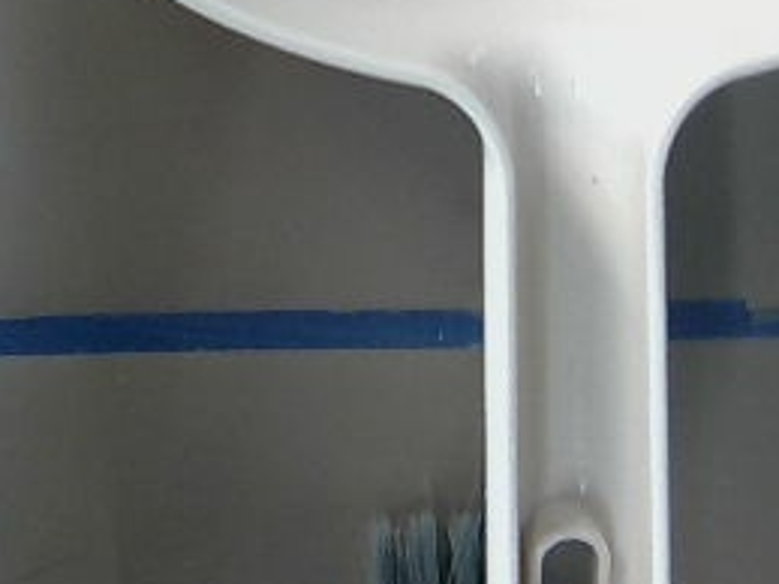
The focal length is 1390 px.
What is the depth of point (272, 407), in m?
0.32
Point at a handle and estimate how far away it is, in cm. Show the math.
Location: (575, 136)
Edges: (488, 441), (666, 441)
Apparent span = 666 − 488 = 178 px
Real span ≈ 2.9 cm
Depth = focal length × real span ÷ apparent span = 1390 × 2.9 ÷ 178 = 22.6 cm
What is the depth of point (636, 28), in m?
0.26
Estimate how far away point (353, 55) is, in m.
0.25
